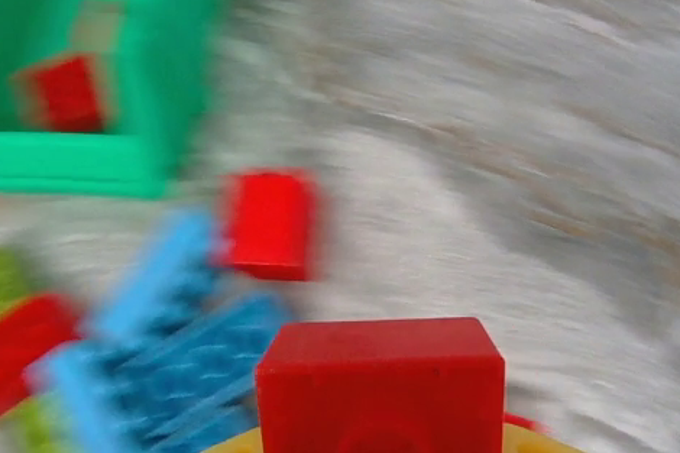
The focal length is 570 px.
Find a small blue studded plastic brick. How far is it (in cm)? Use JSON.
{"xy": [172, 280], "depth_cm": 22.8}
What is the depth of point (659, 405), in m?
0.214
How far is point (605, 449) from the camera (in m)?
0.213
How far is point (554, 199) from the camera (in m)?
0.242
